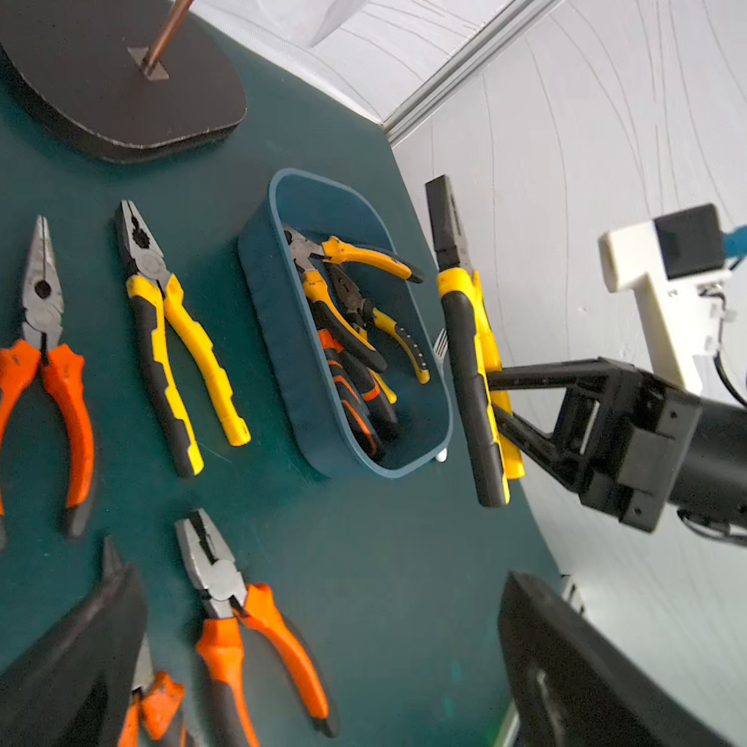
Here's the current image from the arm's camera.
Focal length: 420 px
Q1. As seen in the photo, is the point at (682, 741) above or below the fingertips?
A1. below

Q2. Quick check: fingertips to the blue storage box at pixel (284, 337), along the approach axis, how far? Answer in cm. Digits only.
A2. 23.0

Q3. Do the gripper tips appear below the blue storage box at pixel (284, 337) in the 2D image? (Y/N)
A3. Y

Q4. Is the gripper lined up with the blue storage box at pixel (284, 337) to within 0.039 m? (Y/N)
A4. N

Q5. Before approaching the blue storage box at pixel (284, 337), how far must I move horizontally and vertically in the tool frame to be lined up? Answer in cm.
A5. left 3.0 / down 4.1

